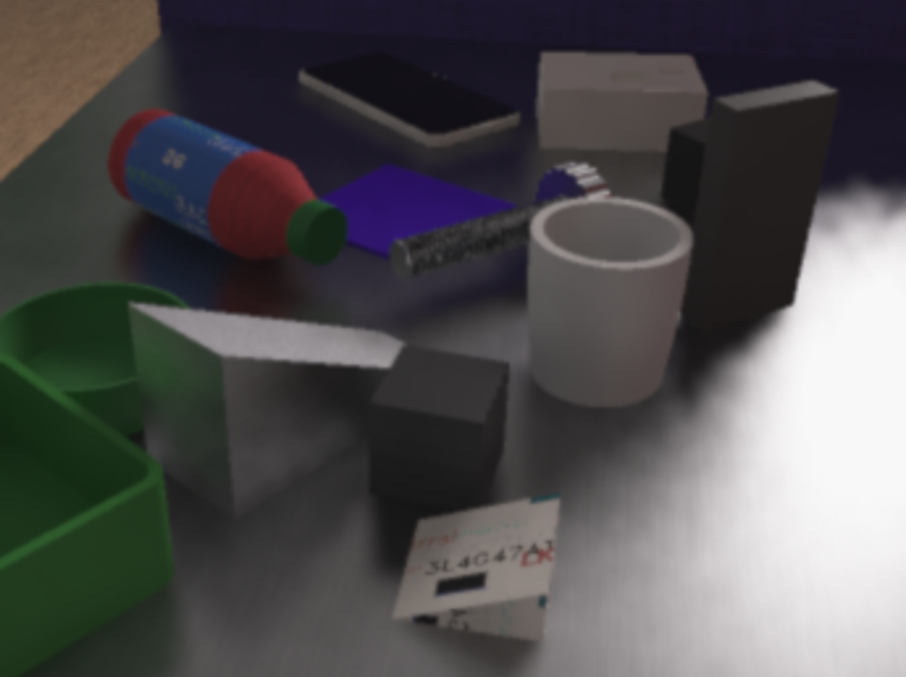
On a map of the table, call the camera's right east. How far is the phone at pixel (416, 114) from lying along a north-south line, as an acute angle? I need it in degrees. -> around 40 deg
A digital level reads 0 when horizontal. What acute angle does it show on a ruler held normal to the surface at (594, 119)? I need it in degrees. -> around 0 deg
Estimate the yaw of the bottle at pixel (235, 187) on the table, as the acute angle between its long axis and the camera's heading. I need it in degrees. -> around 50 deg
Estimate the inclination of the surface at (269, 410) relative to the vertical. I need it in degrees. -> around 0 deg
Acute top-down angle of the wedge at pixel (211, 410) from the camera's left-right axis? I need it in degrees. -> around 50 deg
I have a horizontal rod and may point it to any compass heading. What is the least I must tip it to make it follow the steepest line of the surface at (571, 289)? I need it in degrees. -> around 89 deg
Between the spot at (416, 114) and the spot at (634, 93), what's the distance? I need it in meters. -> around 0.140 m
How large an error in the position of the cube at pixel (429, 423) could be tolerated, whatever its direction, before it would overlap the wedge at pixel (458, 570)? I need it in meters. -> around 0.006 m
